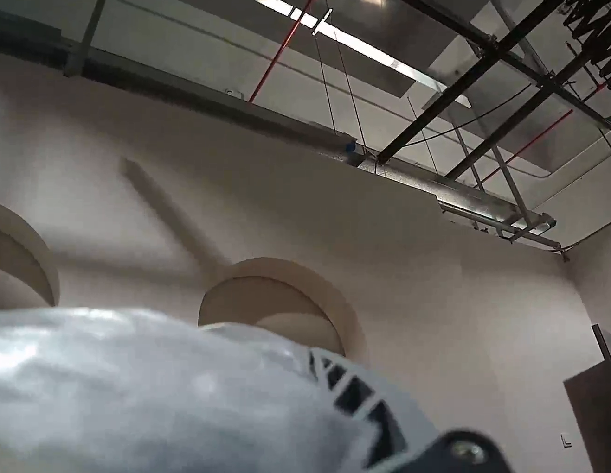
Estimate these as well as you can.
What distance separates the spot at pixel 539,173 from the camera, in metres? 6.17 m, roughly.
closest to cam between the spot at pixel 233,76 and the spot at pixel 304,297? The spot at pixel 304,297, by the look of it.
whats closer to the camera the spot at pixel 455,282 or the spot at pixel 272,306 The closer one is the spot at pixel 272,306.
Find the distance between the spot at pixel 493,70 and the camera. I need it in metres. 4.65 m.
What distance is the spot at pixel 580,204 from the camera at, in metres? It's about 5.85 m away.
